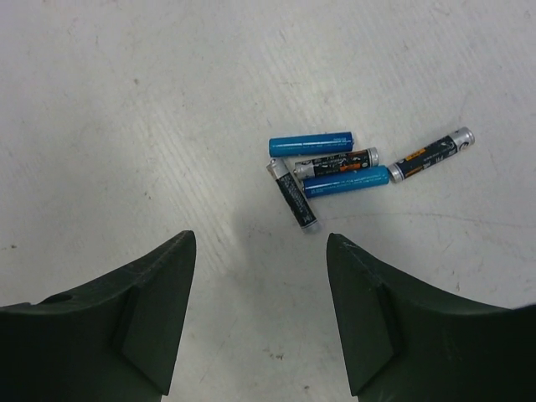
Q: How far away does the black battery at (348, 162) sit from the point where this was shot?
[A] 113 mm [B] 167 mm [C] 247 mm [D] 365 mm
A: B
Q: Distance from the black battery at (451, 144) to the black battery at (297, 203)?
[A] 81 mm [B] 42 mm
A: A
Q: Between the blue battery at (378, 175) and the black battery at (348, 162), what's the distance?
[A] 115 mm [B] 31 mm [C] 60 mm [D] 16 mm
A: D
